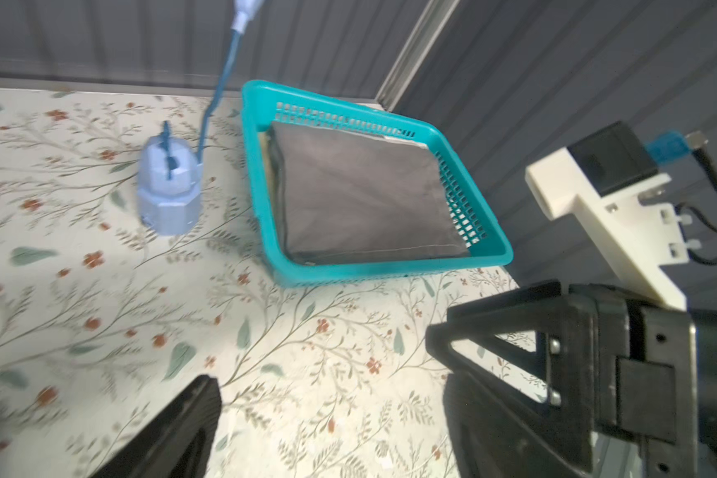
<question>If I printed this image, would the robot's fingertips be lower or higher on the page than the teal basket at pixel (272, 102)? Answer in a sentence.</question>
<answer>In the image, the robot's fingertips appear lower than the teal basket at pixel (272, 102).</answer>
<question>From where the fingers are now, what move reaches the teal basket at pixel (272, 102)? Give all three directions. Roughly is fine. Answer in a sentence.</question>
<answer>The fingertips need to go 0.07 m to the left, 0.06 m up and 0.34 m forward.</answer>
